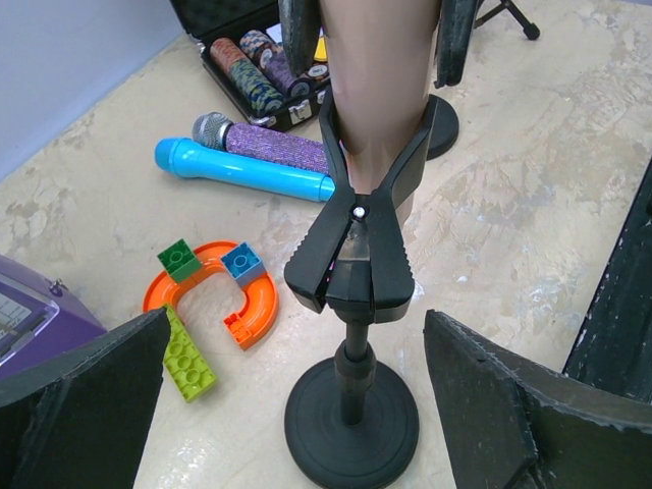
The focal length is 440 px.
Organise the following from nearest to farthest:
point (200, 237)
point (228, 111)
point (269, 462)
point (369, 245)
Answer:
point (369, 245) < point (269, 462) < point (200, 237) < point (228, 111)

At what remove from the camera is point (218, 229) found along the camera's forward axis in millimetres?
498

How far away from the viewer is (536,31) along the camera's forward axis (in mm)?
600

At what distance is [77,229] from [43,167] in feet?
0.479

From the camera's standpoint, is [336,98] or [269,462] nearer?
[336,98]

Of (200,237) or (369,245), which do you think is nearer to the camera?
(369,245)

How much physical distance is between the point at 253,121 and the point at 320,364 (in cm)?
31.1

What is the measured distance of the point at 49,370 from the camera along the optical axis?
9.1 cm

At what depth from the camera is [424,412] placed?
36.6 cm

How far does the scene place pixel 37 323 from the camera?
387 mm

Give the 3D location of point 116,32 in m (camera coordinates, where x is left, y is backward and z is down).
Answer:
(0.329, -0.680, -0.334)

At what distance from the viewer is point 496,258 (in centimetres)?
43.4

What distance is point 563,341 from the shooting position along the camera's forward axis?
382mm

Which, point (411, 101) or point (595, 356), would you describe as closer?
point (411, 101)

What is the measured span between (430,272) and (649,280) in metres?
0.194

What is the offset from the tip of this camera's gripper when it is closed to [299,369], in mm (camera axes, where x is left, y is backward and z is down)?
(15, -251, 89)

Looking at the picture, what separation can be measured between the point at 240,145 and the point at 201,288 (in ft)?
0.583

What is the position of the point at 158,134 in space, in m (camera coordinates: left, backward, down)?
(0.232, -0.602, -0.151)

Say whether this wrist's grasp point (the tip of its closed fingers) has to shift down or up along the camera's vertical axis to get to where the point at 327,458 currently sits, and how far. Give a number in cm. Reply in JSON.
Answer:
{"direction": "down", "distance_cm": 14.4}

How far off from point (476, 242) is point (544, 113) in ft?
0.689

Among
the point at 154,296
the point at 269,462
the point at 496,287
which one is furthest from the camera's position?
the point at 154,296

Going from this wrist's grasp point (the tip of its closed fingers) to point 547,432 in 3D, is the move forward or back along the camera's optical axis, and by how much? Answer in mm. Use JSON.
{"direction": "back", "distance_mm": 77}

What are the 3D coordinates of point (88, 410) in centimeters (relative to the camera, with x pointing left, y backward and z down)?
(5.2, -9.3, 3.6)

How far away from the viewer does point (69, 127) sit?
638 mm

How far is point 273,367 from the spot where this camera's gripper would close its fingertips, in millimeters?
272

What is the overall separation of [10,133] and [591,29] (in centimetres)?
82.7

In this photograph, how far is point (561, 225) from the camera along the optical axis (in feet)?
1.460
